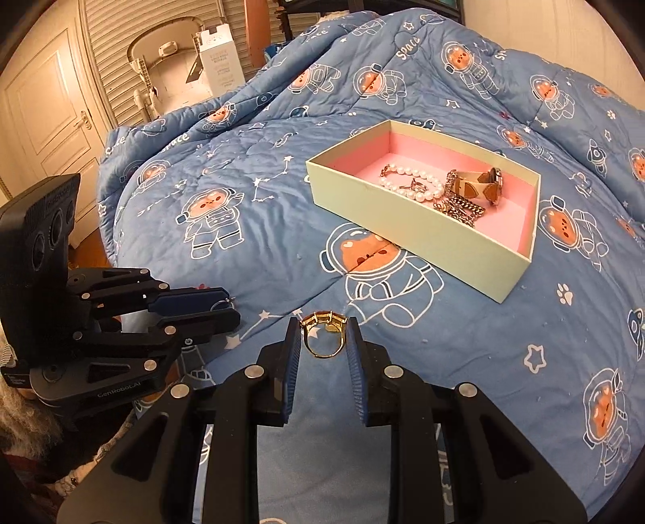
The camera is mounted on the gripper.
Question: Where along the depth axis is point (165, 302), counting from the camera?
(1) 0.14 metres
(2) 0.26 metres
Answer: (1)

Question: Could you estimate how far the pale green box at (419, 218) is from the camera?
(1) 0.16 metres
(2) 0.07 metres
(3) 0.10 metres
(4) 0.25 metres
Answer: (1)

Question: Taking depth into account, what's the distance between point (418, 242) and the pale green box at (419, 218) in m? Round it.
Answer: 0.02 metres

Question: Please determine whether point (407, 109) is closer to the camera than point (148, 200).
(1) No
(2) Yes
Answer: (1)

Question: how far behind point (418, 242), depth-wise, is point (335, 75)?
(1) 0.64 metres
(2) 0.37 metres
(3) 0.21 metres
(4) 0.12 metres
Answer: (3)

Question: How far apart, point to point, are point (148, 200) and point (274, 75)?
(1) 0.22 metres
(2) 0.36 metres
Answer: (2)

